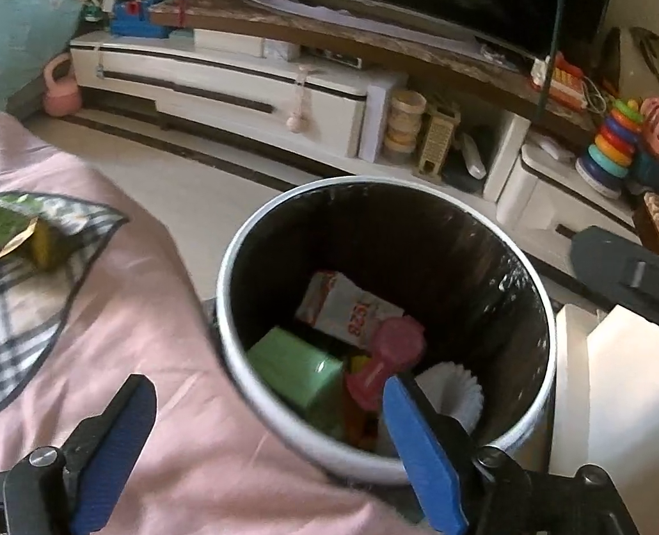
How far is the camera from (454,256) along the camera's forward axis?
29.3 cm

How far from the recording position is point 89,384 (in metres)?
0.17

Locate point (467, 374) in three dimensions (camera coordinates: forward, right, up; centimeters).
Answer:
(26.9, 10.3, -7.6)

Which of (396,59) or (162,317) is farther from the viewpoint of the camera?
(396,59)

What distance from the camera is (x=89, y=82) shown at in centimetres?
119.3

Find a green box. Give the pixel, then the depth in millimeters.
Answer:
(295, 372), 193 millimeters

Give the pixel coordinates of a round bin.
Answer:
[544, 368]

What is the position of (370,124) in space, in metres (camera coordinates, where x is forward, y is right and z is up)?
(0.970, 0.114, 0.365)

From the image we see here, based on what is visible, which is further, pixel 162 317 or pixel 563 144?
pixel 563 144

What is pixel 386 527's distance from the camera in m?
0.15

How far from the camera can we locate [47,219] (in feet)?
0.65

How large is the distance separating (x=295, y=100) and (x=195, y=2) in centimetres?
49.1

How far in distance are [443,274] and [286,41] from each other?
33.39 inches

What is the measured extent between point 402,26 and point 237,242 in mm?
958

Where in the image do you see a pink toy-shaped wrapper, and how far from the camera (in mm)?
(388, 359), 301 mm

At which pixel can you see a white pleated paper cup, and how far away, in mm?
[452,391], 261 mm

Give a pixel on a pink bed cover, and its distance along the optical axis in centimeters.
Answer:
(157, 528), 13.4 centimeters

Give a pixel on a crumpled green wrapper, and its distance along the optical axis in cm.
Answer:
(7, 231), 20.3 cm

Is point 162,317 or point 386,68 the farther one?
point 386,68

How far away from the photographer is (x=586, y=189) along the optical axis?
806mm

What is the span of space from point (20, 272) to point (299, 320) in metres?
0.21

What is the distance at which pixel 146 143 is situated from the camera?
117.5cm

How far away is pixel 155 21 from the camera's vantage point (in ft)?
3.13
